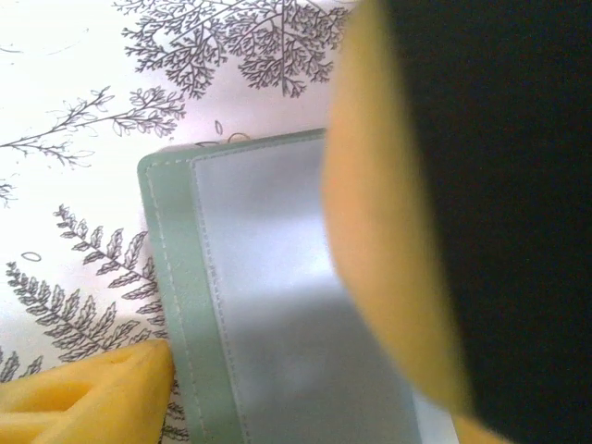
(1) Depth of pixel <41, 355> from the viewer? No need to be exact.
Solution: 10 cm
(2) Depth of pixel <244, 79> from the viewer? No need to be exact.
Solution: 12 cm
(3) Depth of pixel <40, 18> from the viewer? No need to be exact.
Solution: 12 cm
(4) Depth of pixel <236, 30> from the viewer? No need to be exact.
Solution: 13 cm
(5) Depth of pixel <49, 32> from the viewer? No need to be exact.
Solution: 12 cm
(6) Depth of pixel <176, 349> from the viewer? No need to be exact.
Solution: 9 cm
